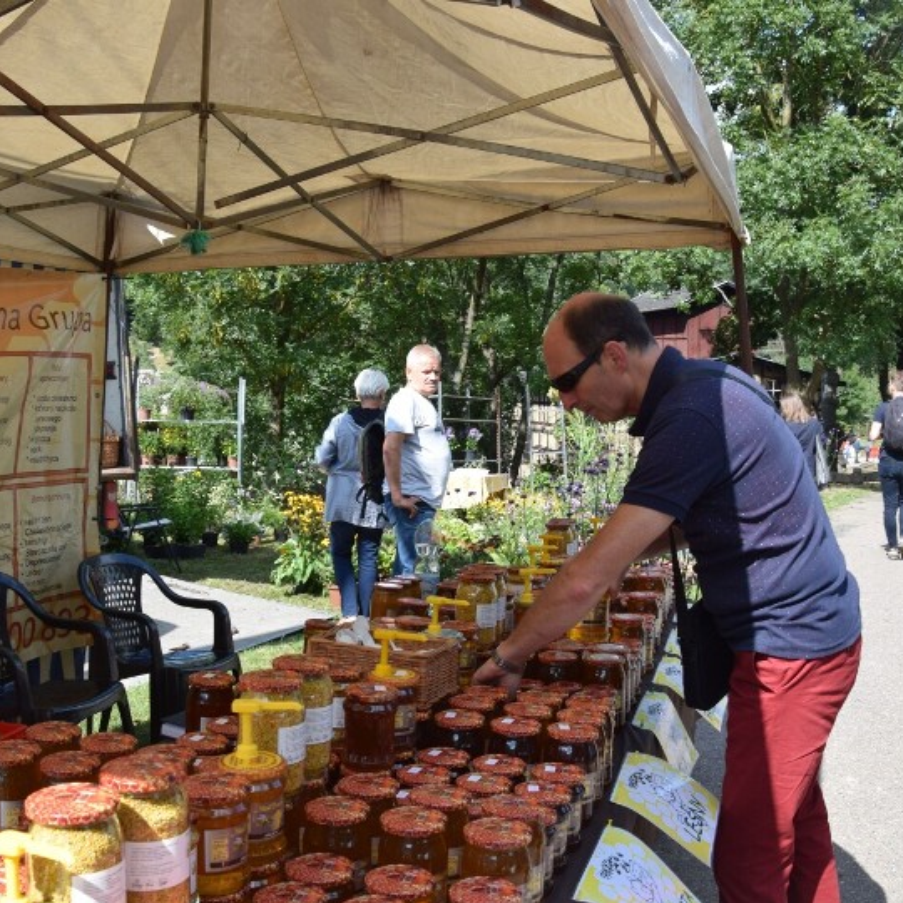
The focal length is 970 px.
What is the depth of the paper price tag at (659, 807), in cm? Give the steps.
Edge pixels: (620, 769), (715, 833)
True size ≈ 29.8 cm
Apparent size = √((715 − 620)² + (833 − 769)²) = 115 px
Distance from the camera = focal length × true size / apparent size = 970 × 29.8 / 115 = 251.4 cm
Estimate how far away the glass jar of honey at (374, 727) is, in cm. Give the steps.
Edge pixels: (371, 682), (370, 771)
True size ≈ 20.0 cm
Apparent size = √((371 − 370)² + (771 − 682)²) = 89 px
Distance from the camera = focal length × true size / apparent size = 970 × 20.0 / 89 = 218.0 cm
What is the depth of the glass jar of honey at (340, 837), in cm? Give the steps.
Edge pixels: (355, 798), (356, 881)
True size ≈ 15.2 cm
Apparent size = √((356 − 355)² + (881 − 798)²) = 83 px
Distance from the camera = focal length × true size / apparent size = 970 × 15.2 / 83 = 177.6 cm
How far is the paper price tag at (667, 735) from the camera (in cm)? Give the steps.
Edge pixels: (641, 700), (696, 760)
True size ≈ 26.9 cm
Apparent size = √((696 − 641)² + (760 − 700)²) = 81 px
Distance from the camera = focal length × true size / apparent size = 970 × 26.9 / 81 = 322.1 cm
